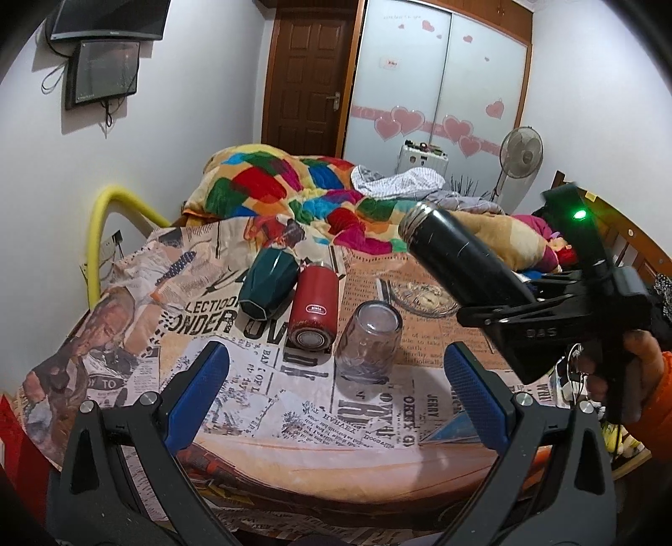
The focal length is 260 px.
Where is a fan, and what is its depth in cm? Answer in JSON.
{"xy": [521, 154], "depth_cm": 134.3}
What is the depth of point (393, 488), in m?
0.187
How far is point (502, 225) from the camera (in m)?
0.682
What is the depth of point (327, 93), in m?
2.209
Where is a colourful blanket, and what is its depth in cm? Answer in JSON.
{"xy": [262, 181], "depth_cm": 74.3}
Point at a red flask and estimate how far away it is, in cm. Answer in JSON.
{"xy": [313, 317], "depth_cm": 28.9}
